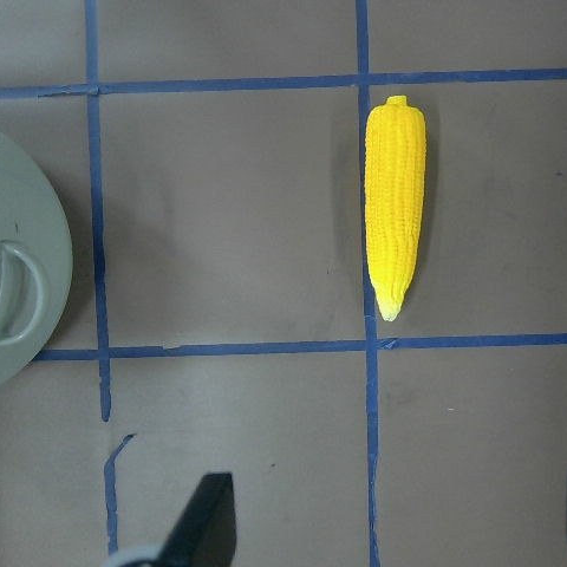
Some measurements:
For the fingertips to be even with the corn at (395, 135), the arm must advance 30.1 centimetres.
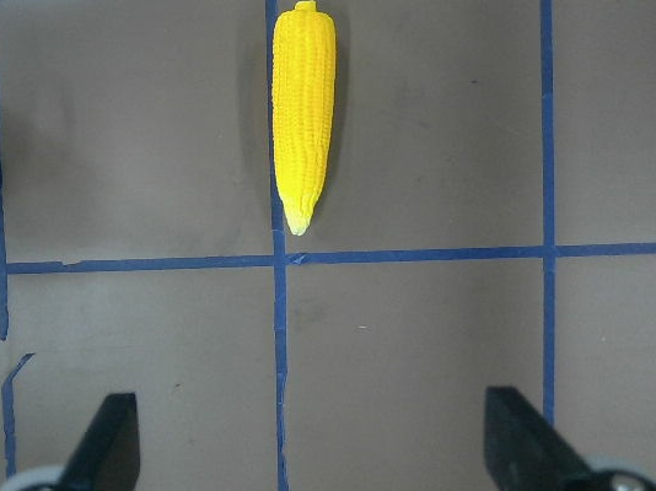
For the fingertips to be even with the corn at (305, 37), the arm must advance 30.0 centimetres.
